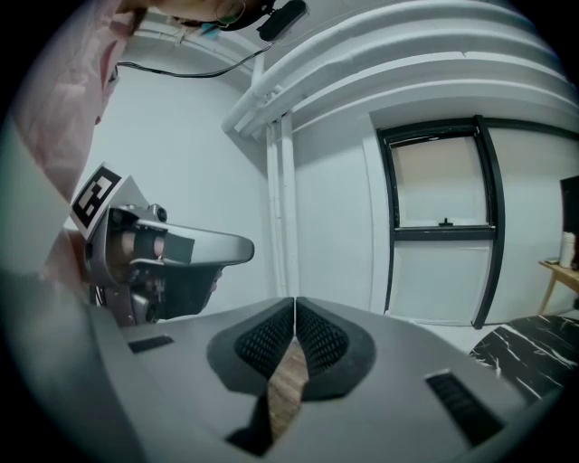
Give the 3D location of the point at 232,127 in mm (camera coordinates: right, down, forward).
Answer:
(-559, -951, 1020)

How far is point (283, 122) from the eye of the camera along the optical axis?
0.960 m

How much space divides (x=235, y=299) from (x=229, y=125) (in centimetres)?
159.2

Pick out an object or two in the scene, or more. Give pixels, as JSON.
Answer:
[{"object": "marble table", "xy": [535, 347]}]

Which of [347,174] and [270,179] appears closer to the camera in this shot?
[347,174]

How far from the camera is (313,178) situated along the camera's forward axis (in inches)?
41.94

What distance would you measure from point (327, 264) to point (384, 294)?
47.4 centimetres

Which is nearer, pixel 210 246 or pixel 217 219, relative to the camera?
pixel 210 246

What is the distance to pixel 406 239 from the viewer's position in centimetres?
86.2

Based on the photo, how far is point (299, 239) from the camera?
3.978 feet

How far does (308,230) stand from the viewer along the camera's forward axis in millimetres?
1140

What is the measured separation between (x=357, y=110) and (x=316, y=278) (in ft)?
4.467

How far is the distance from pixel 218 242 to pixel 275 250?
3.296 ft

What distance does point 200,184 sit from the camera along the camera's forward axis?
945 millimetres

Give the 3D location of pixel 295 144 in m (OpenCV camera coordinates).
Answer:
(0.021, -0.802, 1.148)

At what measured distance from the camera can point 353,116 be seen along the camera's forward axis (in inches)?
30.76

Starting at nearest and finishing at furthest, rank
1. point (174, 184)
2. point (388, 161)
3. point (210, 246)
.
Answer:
point (210, 246), point (174, 184), point (388, 161)

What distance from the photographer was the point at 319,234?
42.30 inches
